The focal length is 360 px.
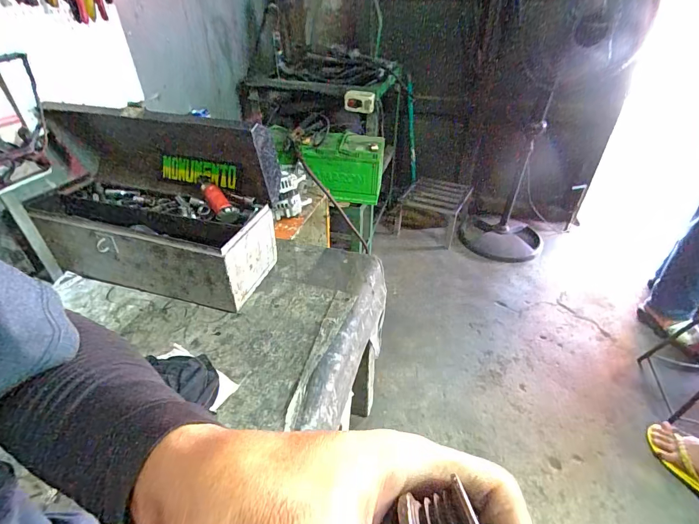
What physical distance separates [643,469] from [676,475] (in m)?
0.079

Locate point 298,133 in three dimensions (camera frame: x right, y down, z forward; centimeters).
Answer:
(-18.6, -47.0, 131.9)

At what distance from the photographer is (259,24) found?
4.024 ft

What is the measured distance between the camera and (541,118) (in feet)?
5.441

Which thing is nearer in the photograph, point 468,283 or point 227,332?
point 227,332

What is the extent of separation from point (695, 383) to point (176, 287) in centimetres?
164.4

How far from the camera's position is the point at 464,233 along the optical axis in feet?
6.547

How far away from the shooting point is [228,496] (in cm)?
11.6

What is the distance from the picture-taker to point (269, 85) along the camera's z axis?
53.72 inches

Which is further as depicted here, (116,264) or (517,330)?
(517,330)

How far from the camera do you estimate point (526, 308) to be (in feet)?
5.059

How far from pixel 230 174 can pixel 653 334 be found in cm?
167.9

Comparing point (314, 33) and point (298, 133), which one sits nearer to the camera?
point (298, 133)

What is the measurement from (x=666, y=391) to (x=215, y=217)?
1.554 meters

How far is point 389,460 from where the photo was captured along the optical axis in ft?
0.452

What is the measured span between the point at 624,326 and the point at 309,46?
177.3 centimetres

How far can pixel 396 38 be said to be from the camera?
1.182m

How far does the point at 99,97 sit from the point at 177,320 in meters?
0.595

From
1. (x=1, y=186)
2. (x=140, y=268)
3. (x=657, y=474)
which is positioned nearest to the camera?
(x=1, y=186)

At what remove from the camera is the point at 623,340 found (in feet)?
4.699

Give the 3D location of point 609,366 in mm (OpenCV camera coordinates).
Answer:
(967, 387, 1343)

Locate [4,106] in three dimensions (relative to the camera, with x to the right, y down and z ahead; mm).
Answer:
(-553, -249, 578)

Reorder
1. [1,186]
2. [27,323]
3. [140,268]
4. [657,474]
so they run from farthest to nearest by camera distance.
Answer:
[657,474] → [140,268] → [1,186] → [27,323]
